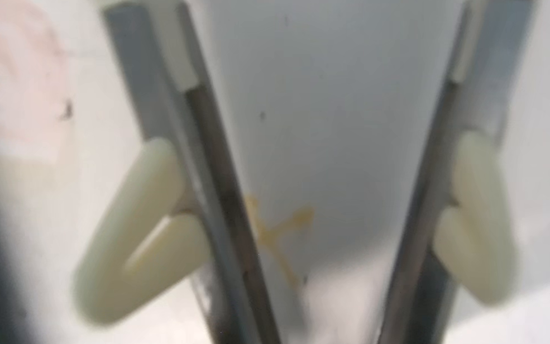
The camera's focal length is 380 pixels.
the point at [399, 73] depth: 7.6 cm
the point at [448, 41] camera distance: 7.2 cm
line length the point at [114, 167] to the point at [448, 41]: 7.7 cm
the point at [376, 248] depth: 9.1 cm
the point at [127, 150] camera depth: 8.8 cm
